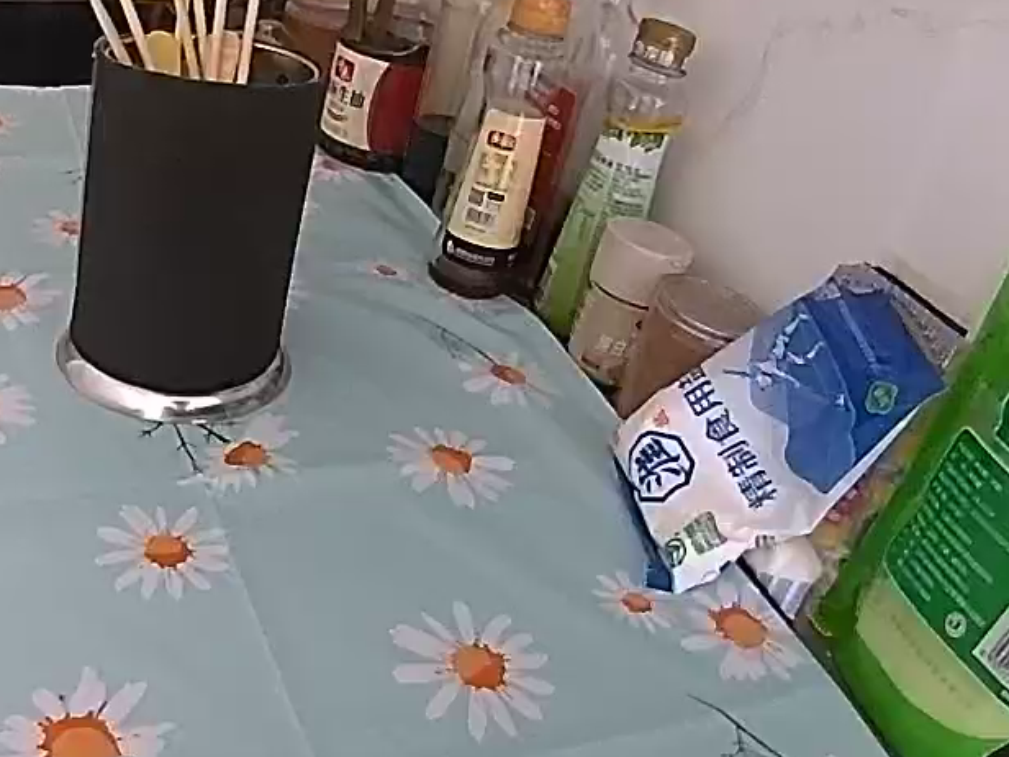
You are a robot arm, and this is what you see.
1. What sign is the blue-white bag at pixel 795,436's horizontal offset from centre if rightward counts as positive, positive or negative?
positive
2. Relative to the blue-white bag at pixel 795,436, is steering to the left a move toward or away from it?
away from
